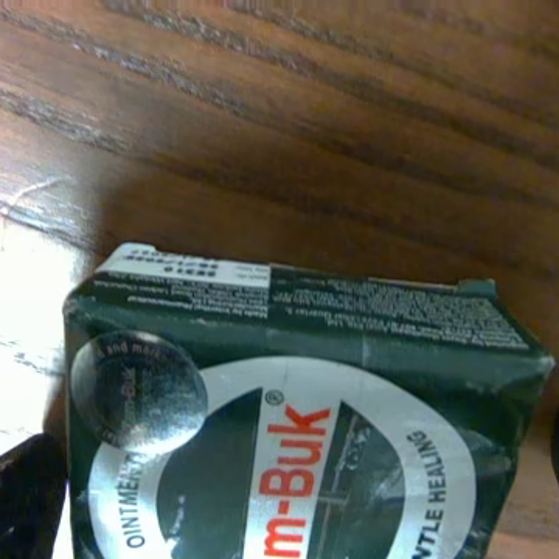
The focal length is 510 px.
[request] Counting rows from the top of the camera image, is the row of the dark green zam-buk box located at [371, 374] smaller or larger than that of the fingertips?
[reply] smaller
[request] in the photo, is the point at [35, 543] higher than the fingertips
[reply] no
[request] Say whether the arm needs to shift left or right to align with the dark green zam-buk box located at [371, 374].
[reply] right
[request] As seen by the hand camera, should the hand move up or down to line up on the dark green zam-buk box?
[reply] up
